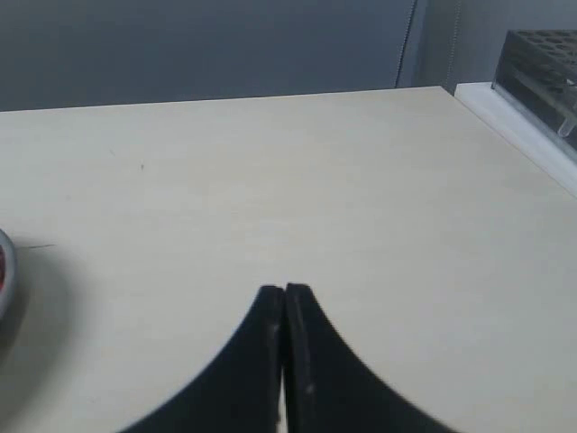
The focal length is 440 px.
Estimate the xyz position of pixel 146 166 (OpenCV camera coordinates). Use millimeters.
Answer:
(-161, -36, 508)

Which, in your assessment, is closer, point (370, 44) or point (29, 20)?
point (29, 20)

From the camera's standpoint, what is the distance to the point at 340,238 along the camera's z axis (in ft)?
1.346

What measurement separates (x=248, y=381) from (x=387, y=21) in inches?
38.63

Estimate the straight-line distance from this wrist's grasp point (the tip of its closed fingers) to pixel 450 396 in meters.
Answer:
0.219

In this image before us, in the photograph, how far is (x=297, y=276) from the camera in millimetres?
371

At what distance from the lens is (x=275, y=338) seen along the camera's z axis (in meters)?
0.088

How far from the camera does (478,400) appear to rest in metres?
0.285

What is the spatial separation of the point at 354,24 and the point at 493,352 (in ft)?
2.522

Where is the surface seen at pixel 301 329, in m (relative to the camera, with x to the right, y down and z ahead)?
(0.003, 0.027, 0.091)

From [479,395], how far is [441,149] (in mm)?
327

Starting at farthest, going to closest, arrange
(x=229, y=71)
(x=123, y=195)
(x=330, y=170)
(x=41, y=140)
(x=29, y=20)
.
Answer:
1. (x=229, y=71)
2. (x=29, y=20)
3. (x=41, y=140)
4. (x=330, y=170)
5. (x=123, y=195)

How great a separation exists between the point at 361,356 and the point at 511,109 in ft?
1.514

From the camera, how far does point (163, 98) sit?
905 millimetres

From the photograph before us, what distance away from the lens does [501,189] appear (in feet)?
1.567

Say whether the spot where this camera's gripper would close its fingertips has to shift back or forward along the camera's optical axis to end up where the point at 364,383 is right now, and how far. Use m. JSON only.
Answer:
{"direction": "back", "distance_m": 0.048}

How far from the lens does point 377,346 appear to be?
317mm

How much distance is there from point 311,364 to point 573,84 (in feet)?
1.846

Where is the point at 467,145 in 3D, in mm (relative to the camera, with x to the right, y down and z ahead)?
(224, -64, 555)

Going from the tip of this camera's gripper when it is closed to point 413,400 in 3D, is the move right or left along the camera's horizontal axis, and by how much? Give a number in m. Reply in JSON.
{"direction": "right", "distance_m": 0.080}

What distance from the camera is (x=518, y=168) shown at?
1.685ft

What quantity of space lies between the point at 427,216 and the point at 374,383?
38.6 cm

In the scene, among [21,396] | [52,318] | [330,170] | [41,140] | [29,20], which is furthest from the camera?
[29,20]

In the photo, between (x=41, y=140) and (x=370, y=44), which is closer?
(x=41, y=140)

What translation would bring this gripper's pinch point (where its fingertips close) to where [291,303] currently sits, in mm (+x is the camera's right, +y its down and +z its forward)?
(1, -7, -17)

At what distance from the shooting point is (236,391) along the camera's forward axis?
0.226ft

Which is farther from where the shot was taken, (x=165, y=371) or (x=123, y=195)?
(x=123, y=195)
